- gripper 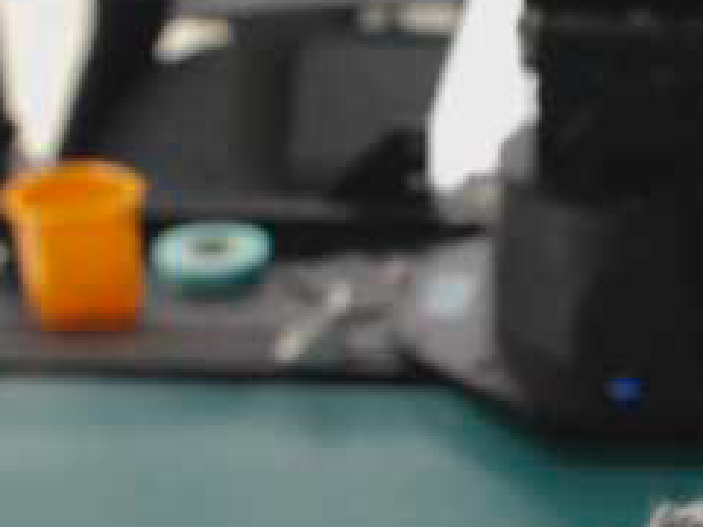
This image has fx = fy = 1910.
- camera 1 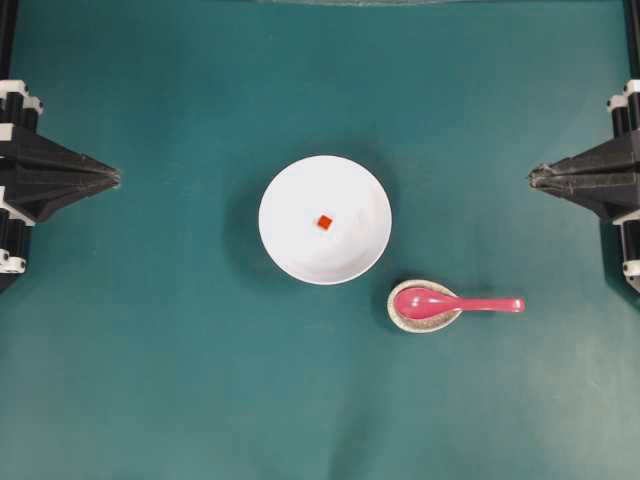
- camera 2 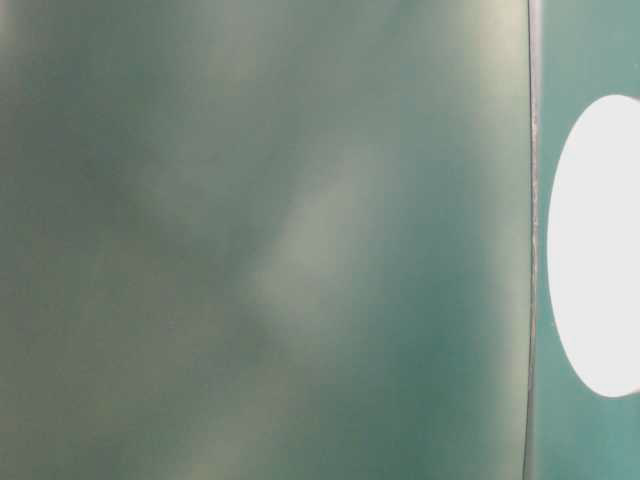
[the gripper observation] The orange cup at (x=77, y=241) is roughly 2 inches across.
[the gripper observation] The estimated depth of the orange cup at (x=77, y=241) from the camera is 34 inches.
